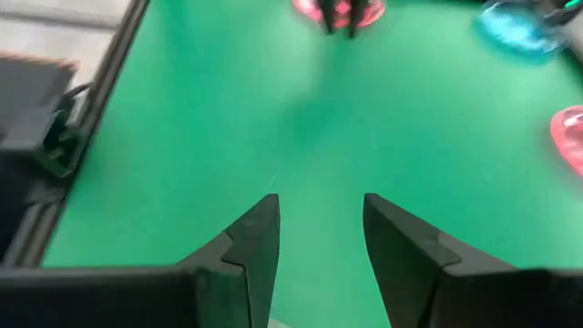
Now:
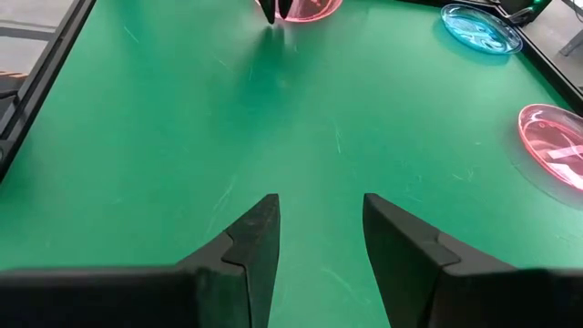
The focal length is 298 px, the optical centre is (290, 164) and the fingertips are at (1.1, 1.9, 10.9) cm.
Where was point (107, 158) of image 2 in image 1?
[165, 151]
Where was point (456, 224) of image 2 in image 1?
[477, 225]
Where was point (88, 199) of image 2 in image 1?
[150, 188]
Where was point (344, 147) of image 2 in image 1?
[376, 148]
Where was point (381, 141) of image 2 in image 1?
[412, 143]
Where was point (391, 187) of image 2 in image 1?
[417, 187]
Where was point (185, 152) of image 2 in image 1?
[231, 150]
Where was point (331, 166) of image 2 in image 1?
[360, 166]
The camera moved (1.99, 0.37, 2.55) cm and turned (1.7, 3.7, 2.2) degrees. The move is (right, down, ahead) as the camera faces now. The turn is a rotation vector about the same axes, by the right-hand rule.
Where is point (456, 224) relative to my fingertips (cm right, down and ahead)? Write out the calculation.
Match in image 1: (477, 225)
Lens distortion: small
With the camera's turn undone = (477, 225) rotated by (-1.7, -3.7, -2.2) degrees = (454, 225)
Parallax in x = 454 - 456 = -2 px, too small to triangulate
Estimated depth ≈ 29.0 cm
Right of the camera ≈ 16.4 cm
Down from the camera ≈ 5.9 cm
Offset = (right, down, depth) - fingertips = (16.4, 5.9, 29.0) - (1.1, 1.9, 10.9) = (15.3, 4.0, 18.1) cm
If I closed now, would that point be between the fingertips? no
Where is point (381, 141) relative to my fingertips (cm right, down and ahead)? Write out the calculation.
Match in image 1: (412, 143)
Lens distortion: small
With the camera's turn undone = (412, 143) rotated by (-1.7, -3.7, -2.2) degrees = (389, 148)
Parallax in x = 389 - 381 = 8 px, too small to triangulate
Estimated depth ≈ 33.7 cm
Right of the camera = (x - centre x) × depth / focal length = (381 - 290) × 33.7 / 298 = 10.3 cm
Down from the camera = (y - centre y) × depth / focal length = (141 - 164) × 33.7 / 298 = -2.6 cm
Offset = (right, down, depth) - fingertips = (10.3, -2.6, 33.7) - (1.1, 1.9, 10.9) = (9.2, -4.5, 22.8) cm
If I closed now, would that point be between the fingertips? no
